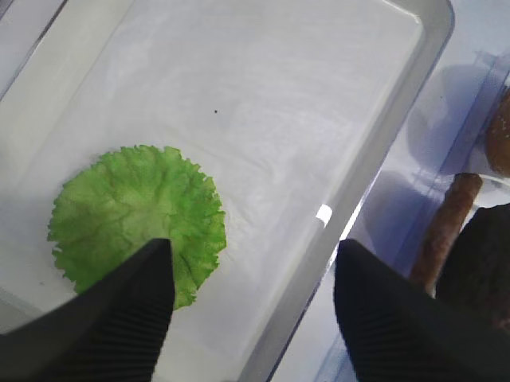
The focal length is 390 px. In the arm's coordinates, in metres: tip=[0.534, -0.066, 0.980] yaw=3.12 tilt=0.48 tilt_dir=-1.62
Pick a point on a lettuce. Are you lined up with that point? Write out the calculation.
Lettuce: at (142, 194)
Spot straight below the gripper: (250, 236)
Gap right in the picture ~ -0.075 m
Gap up in the picture ~ 0.029 m
Picture right, in the arm's axes = (cos(yaw), sin(yaw)) = (cos(3.12), sin(3.12)) = (-1.000, 0.022)
Picture up, in the arm's axes = (-sin(yaw), cos(yaw)) = (-0.022, -1.000)
Move = gap right * picture right + gap up * picture up = -0.075 * (-1.000, 0.022) + 0.029 * (-0.022, -1.000) = (0.074, -0.031) m
New position = tip + move = (0.534, -0.066) + (0.074, -0.031) = (0.608, -0.097) m
Distance to move = sqrt(0.074**2 + (-0.031)**2) = 0.080 m
Lined up (within 0.02 m)? 0.080 >= 0.02, so no
